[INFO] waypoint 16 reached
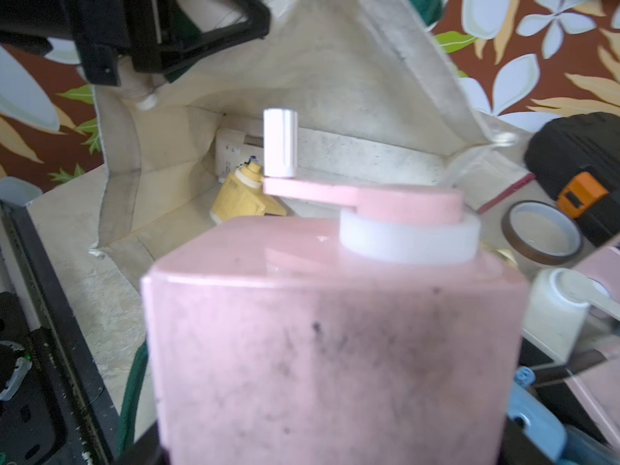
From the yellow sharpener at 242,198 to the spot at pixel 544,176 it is 43.7 cm.
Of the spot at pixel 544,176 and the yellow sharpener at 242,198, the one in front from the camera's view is the yellow sharpener at 242,198.
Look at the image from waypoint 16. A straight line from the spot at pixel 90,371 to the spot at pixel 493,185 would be 56.3 cm long.
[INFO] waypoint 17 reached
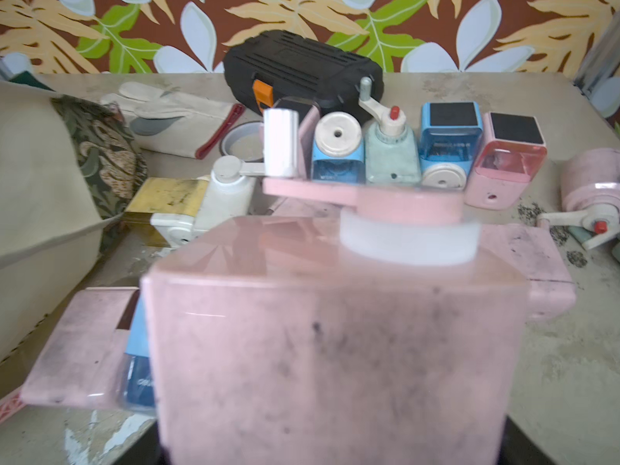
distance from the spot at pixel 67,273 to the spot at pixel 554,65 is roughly 76.9 cm
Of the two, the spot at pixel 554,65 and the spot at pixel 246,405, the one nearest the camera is the spot at pixel 246,405.
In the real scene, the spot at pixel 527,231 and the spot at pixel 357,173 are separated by 15.6 cm, point to point.
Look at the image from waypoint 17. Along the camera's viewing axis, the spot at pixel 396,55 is 48.0 cm out.
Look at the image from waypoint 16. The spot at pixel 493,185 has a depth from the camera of 38.1 cm.
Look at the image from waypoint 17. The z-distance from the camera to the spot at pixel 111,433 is 21.2 cm.
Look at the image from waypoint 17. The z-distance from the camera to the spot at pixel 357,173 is 26.6 cm.
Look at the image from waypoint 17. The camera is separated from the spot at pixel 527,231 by 21.0 cm.
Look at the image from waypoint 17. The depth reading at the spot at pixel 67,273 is 24.6 cm.
